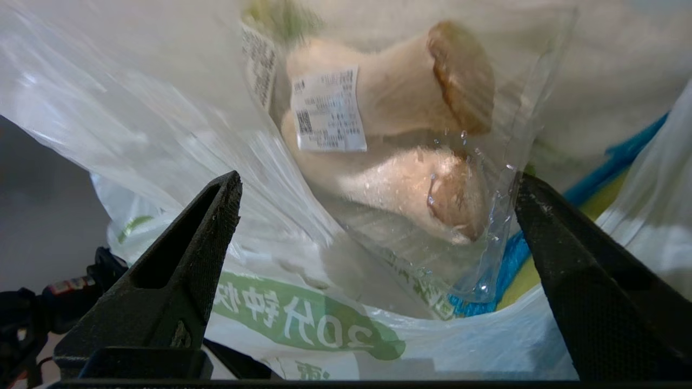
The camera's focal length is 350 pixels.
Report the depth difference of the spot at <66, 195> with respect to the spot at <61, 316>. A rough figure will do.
7in.
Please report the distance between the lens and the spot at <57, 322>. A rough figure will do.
22in.
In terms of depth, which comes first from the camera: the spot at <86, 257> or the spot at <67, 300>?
The spot at <67, 300>.
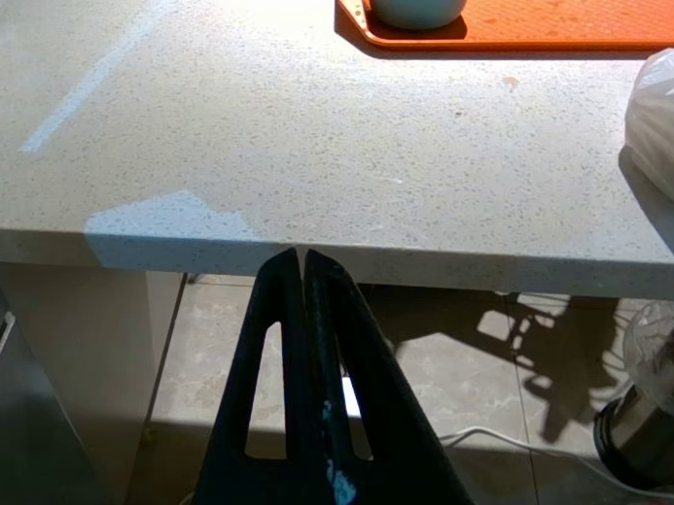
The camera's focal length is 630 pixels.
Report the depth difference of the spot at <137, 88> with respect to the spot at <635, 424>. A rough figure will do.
-21in.
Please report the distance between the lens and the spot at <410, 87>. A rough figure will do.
25in.
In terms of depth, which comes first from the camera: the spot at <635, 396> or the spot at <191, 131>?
The spot at <191, 131>.
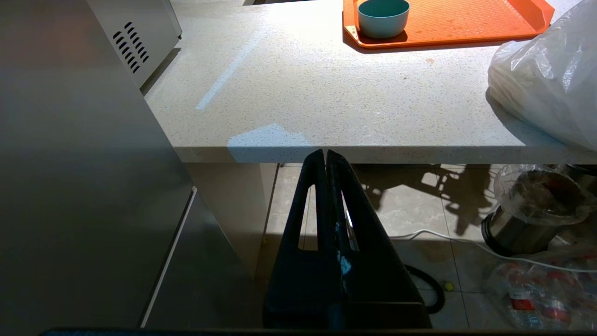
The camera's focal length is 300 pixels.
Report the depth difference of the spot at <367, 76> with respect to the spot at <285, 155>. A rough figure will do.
4in.
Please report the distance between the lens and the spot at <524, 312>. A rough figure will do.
37in.
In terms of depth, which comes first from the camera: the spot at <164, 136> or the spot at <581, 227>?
The spot at <164, 136>.
